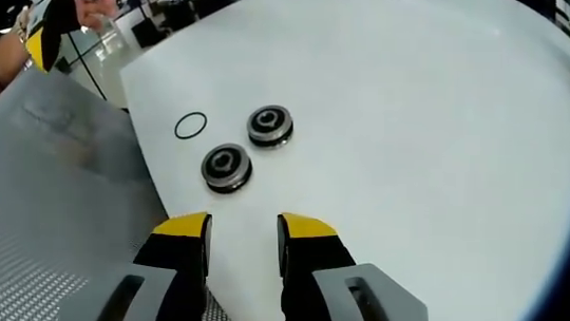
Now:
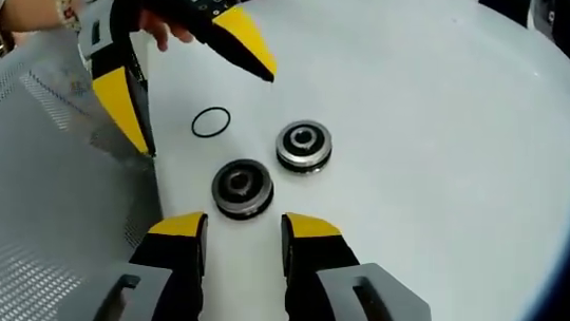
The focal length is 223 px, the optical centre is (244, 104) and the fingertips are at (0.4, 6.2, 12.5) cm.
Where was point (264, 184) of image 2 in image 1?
[242, 159]
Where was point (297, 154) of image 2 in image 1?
[264, 131]
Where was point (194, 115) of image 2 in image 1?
[175, 123]
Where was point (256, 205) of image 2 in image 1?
[239, 176]
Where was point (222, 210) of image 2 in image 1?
[212, 187]
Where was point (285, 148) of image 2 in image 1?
[254, 128]
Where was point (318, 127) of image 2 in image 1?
[279, 109]
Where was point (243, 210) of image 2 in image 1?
[229, 182]
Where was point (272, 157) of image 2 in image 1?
[245, 138]
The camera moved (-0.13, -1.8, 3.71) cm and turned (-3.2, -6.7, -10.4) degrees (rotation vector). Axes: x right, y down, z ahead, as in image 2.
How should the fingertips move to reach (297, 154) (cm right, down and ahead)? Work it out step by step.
In image 1: (264, 131)
Lens distortion: small
Corrected for the turn = (264, 131) rotated by (3.2, 6.7, 10.4) degrees = (286, 124)
Shift in y = 124 - 154 = -30 px
Pixels from centre = 124 - 104 = 20 px
Depth = (focal length · move down - pixels from centre · move ahead) / shift = (223 · (-1.8) - 20 · 3.71) / (-30) = (-401.4 - 74.2) / (-30) = -475.6 / (-30) = 15.9 cm
Right of the camera ≈ 3.8 cm
Down from the camera ≈ 3.7 cm
From the fingertips = (right, down, depth) - fingertips = (3.8, 3.7, 15.9) - (0.4, 6.2, 12.5) = (3.4, -2.5, 3.4) cm
Is that point where the fingertips would close? no
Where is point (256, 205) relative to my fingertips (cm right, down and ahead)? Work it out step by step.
In image 1: (239, 176)
Lens distortion: too large to triangulate
Estimated depth ≈ 13.2 cm
Right of the camera ≈ 0.7 cm
Down from the camera ≈ 6.5 cm
From the fingertips = (right, down, depth) - fingertips = (0.7, 6.5, 13.2) - (0.4, 6.2, 12.5) = (0.3, 0.3, 0.7) cm
Is that point where the fingertips would close? maybe
